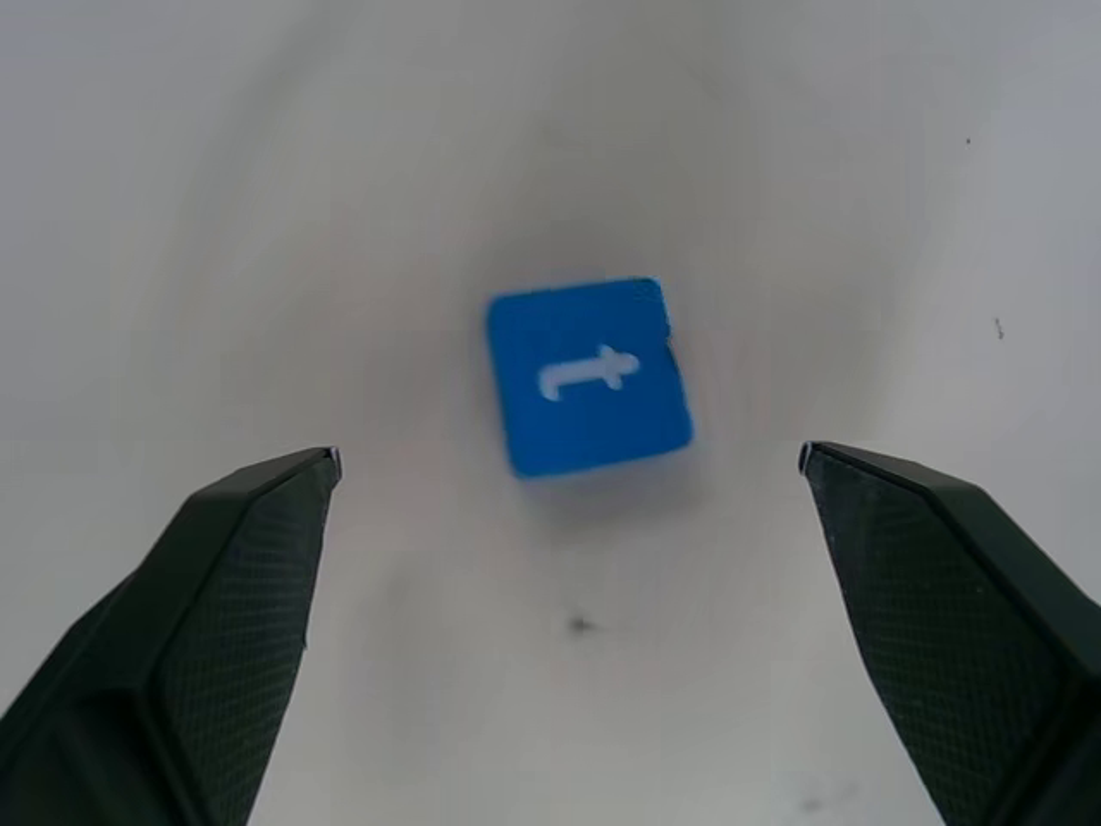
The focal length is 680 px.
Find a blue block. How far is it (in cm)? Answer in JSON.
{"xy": [590, 388], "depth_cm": 12.3}
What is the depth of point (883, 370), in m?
0.146
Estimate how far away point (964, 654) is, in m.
0.066
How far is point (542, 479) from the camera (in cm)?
13.1
